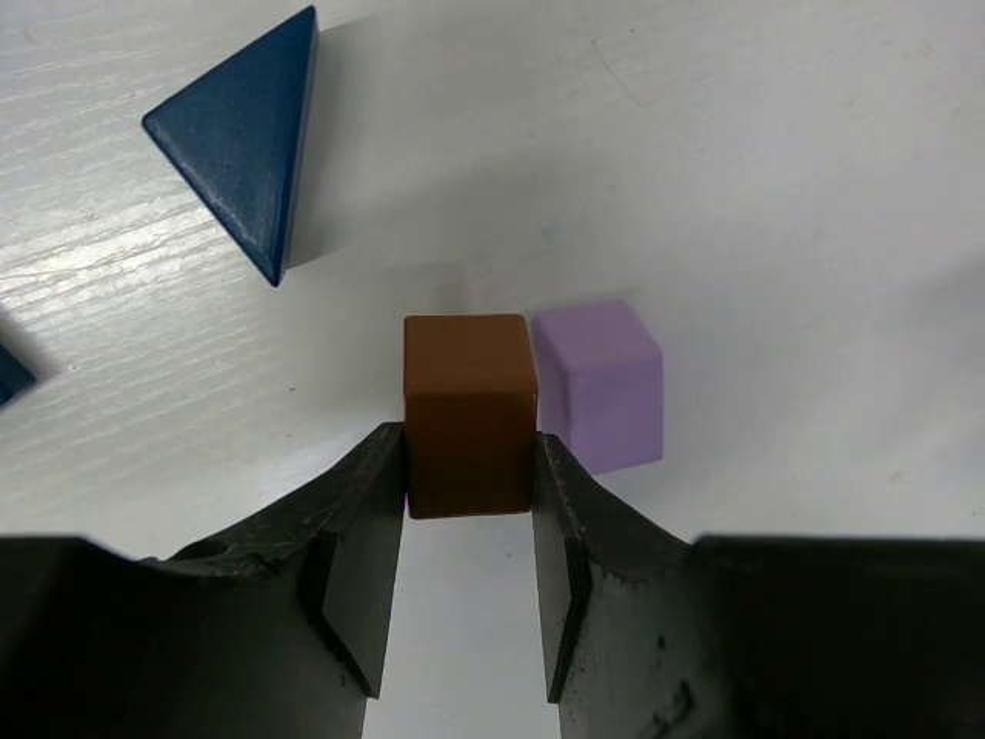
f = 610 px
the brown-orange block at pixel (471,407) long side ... 4.8 centimetres
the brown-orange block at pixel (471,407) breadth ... 2.9 centimetres
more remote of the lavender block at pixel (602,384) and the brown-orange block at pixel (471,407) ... the lavender block
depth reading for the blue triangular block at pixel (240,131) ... 12.0 centimetres
